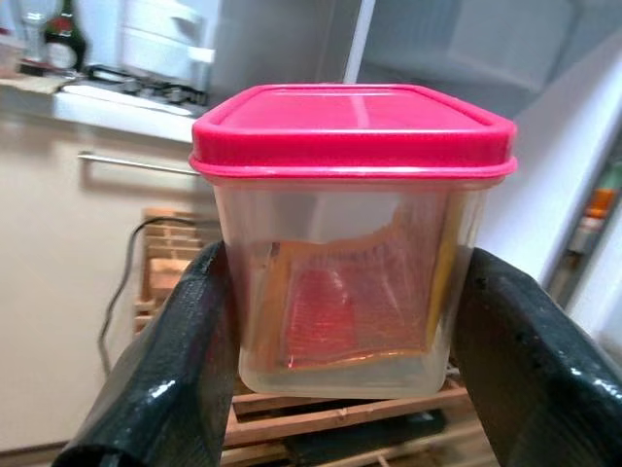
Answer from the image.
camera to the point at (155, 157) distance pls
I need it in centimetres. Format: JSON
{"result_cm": 66.0}

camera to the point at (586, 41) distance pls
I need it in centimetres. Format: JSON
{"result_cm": 46.1}

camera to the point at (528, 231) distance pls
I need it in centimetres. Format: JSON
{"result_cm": 53.6}

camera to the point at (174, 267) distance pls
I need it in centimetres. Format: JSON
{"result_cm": 53.2}

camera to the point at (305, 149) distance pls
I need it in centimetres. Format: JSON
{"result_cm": 6.4}

